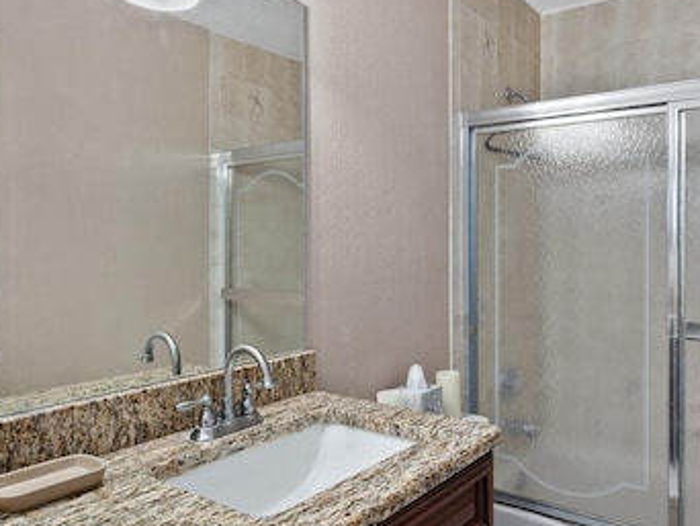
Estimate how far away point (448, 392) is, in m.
1.852
